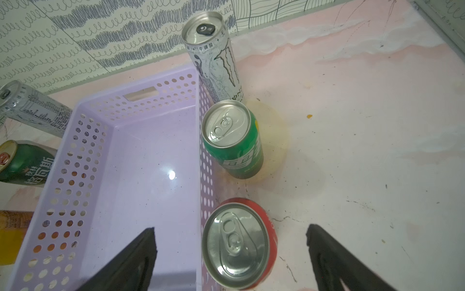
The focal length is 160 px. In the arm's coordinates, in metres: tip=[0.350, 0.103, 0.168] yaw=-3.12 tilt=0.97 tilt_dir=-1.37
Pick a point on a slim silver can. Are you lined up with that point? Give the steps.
Slim silver can: at (213, 57)
Going straight down, the gripper lands at: (242, 235)
Error right in the image ≈ -0.029 m
Error up in the image ≈ 0.179 m
Image right, in the arm's axes = (cos(yaw), sin(yaw)) = (cos(-3.12), sin(-3.12)) = (-1.000, -0.022)
Image up, in the arm's axes = (-sin(yaw), cos(yaw)) = (0.022, -1.000)
Move = error right × image right + error up × image up = -0.029 × (-1.000, -0.022) + 0.179 × (0.022, -1.000) = (0.033, -0.178) m
Goal = tip + move = (0.350, 0.103) + (0.033, -0.178) = (0.383, -0.075) m
Distance to move = √(0.033² + (-0.178)²) = 0.181 m
Lined up (within 0.02 m)? 0.181 ≥ 0.02, so no
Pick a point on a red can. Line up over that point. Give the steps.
Red can: at (236, 244)
Going straight down, the gripper lands at: (242, 235)
Error right in the image ≈ -0.005 m
Error up in the image ≈ -0.006 m
Image right, in the arm's axes = (cos(yaw), sin(yaw)) = (cos(-3.12), sin(-3.12)) = (-1.000, -0.022)
Image up, in the arm's axes = (-sin(yaw), cos(yaw)) = (0.022, -1.000)
Move = error right × image right + error up × image up = -0.005 × (-1.000, -0.022) + (-0.006) × (0.022, -1.000) = (0.005, 0.006) m
Goal = tip + move = (0.350, 0.103) + (0.005, 0.006) = (0.355, 0.109) m
Distance to move = √(0.005² + 0.006²) = 0.008 m
Lined up to begin with (within 0.02 m)? 0.008 < 0.02, so yes
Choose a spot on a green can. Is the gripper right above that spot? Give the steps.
Green can: at (231, 139)
Going straight down, the gripper lands at: (242, 235)
Error right in the image ≈ -0.009 m
Error up in the image ≈ 0.079 m
Image right, in the arm's axes = (cos(yaw), sin(yaw)) = (cos(-3.12), sin(-3.12)) = (-1.000, -0.022)
Image up, in the arm's axes = (-sin(yaw), cos(yaw)) = (0.022, -1.000)
Move = error right × image right + error up × image up = -0.009 × (-1.000, -0.022) + 0.079 × (0.022, -1.000) = (0.011, -0.079) m
Goal = tip + move = (0.350, 0.103) + (0.011, -0.079) = (0.361, 0.024) m
Distance to move = √(0.011² + (-0.079)²) = 0.080 m
Lined up (within 0.02 m)? 0.080 ≥ 0.02, so no
